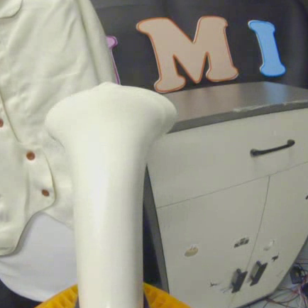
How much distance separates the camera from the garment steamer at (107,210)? 10.2 cm
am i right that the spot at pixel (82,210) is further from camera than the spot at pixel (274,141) no
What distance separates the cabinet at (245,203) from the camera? 46.1 cm
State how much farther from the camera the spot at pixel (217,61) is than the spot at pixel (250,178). 33.5 cm
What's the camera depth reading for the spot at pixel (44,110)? 33.7 cm
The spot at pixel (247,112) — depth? 38.6 cm
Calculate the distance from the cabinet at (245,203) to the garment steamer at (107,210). 42.9 cm
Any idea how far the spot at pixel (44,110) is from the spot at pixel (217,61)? 67.3 cm
